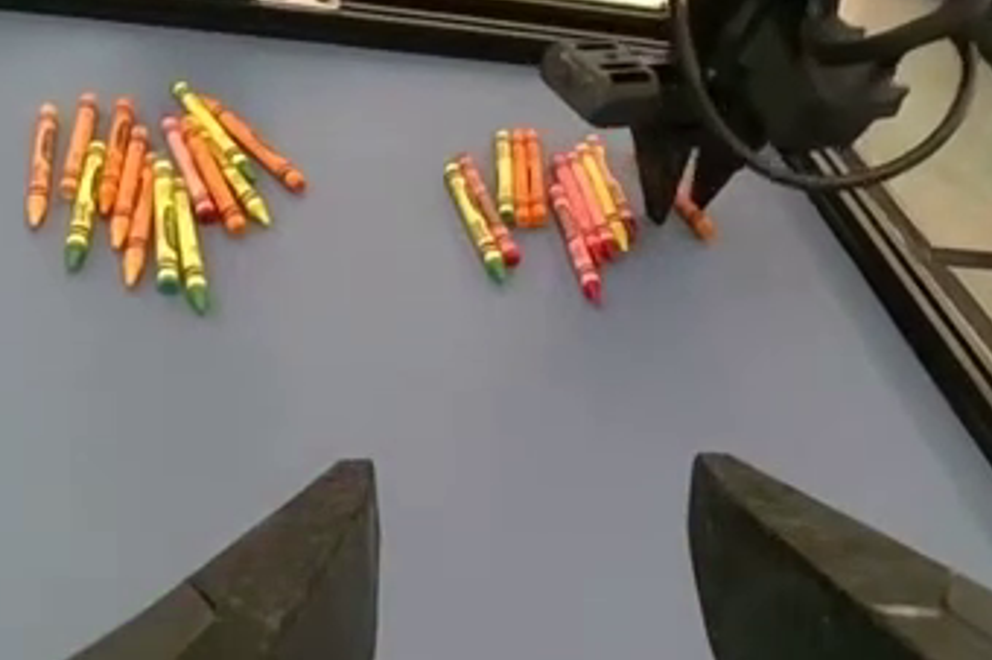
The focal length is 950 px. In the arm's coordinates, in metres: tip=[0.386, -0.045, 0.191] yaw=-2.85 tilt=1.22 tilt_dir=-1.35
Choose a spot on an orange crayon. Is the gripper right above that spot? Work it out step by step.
Orange crayon: at (88, 103)
Where the gripper would land: below the picture
Offset right in the picture ≈ -0.161 m
Offset up in the picture ≈ 0.376 m
Picture right, in the arm's axes = (cos(yaw), sin(yaw)) = (cos(-2.85), sin(-2.85)) = (-0.958, -0.287)
Picture up, in the arm's axes = (-sin(yaw), cos(yaw)) = (0.287, -0.958)
Move = offset right * picture right + offset up * picture up = -0.161 * (-0.958, -0.287) + 0.376 * (0.287, -0.958) = (0.262, -0.314) m
Target = tip + move = (0.386, -0.045) + (0.262, -0.314) = (0.648, -0.359) m
Length of the move = sqrt(0.262^2 + (-0.314)^2) = 0.409 m
Lined up (within 0.02 m)? 0.409 >= 0.02, so no
